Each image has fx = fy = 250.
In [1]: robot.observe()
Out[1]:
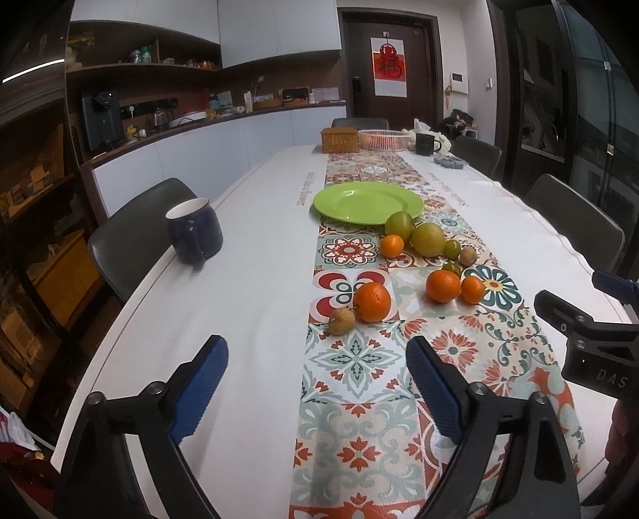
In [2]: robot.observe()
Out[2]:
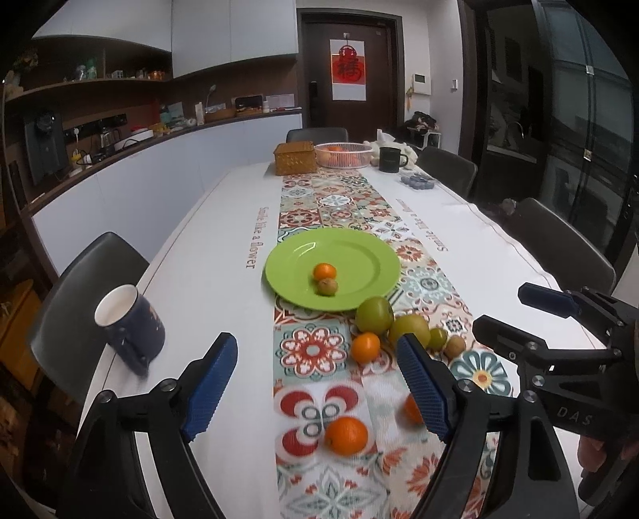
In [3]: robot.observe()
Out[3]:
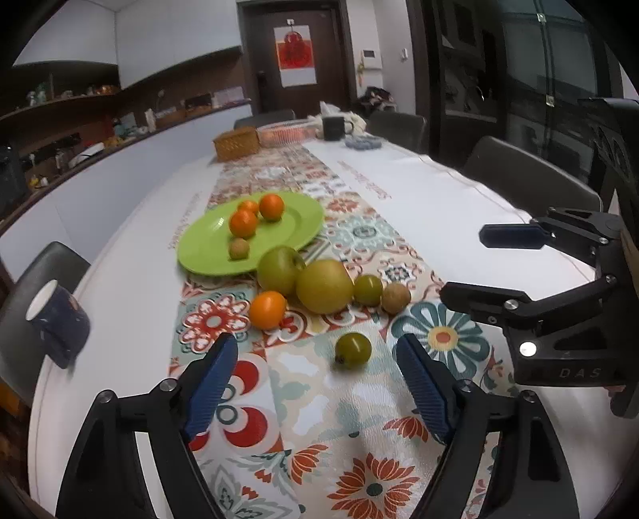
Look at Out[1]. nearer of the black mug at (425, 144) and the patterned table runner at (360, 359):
the patterned table runner
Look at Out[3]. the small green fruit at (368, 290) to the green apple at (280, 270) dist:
8 centimetres
